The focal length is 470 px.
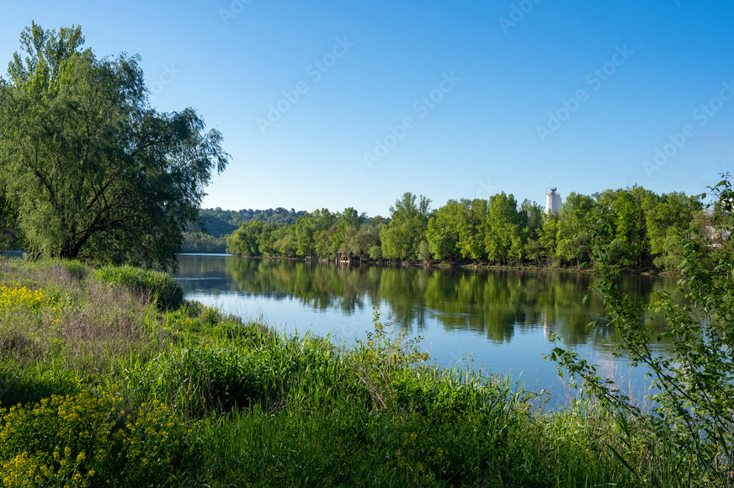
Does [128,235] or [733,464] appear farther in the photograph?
[128,235]

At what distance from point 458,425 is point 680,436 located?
2274mm

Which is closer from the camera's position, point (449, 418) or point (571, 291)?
point (449, 418)

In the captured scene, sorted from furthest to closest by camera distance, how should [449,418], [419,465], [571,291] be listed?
[571,291] > [449,418] > [419,465]

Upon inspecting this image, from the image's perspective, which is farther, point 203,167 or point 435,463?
point 203,167

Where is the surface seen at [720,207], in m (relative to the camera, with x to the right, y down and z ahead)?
(3.63, -0.37, 4.96)

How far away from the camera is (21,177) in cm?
2054

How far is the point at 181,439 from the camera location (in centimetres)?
376

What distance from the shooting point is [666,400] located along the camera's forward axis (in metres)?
5.00

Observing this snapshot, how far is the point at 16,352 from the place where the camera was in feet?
20.1

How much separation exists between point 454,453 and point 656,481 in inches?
72.0

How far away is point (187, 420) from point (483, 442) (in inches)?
127

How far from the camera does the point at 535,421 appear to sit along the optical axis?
6474mm

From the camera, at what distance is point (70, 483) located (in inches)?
111

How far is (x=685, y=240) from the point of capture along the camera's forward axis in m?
4.77

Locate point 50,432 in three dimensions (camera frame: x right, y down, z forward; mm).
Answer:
(-2184, 1298, 3151)

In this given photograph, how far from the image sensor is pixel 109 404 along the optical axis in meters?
4.42

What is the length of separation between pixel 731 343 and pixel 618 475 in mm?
1644

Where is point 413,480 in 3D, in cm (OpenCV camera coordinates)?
(36, 182, 359)

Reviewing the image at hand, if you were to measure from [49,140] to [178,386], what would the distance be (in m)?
19.8

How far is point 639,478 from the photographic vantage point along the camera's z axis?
170 inches

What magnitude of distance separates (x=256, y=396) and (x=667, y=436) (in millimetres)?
4896

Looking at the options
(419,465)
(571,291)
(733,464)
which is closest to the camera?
(419,465)
